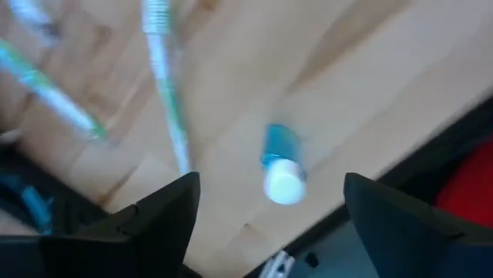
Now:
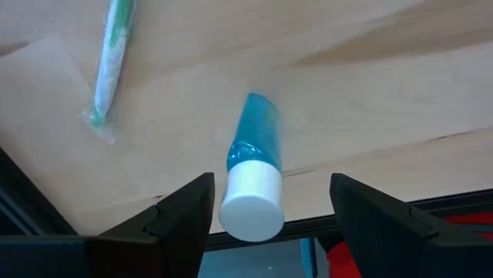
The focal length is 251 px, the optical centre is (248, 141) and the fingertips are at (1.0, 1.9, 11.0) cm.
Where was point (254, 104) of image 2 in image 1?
[273, 131]
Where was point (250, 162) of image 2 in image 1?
[277, 161]
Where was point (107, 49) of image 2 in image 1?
[179, 145]
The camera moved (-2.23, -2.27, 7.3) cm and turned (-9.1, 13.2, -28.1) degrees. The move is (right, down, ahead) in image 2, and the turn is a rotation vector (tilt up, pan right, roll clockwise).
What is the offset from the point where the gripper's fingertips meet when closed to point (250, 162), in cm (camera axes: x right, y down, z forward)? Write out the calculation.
In image 1: (277, 161)
Lens distortion: small
Without the rotation = (277, 161) rotated by (9.1, -13.2, 28.1) degrees = (218, 120)
Shift in y = 120 - 162 = -42 px
Pixels from centre = 120 - 141 = -21 px
Depth = (focal length * move down - pixels from centre * move ahead) / shift = (251 * (-2.27) - (-21) * 7.3) / (-42) = (-569.77 - (-153.3)) / (-42) = -416.47 / (-42) = 9.9 cm
Right of the camera = (x - centre x) * depth / focal length = (250 - 248) * 9.9 / 251 = 0.1 cm
Down from the camera = (y - centre y) * depth / focal length = (162 - 141) * 9.9 / 251 = 0.8 cm
From the fingertips = (right, down, depth) - fingertips = (0.1, 0.8, 9.9) - (1.0, 1.9, 11.0) = (-0.9, -1.1, -1.1) cm
Between the fingers? maybe
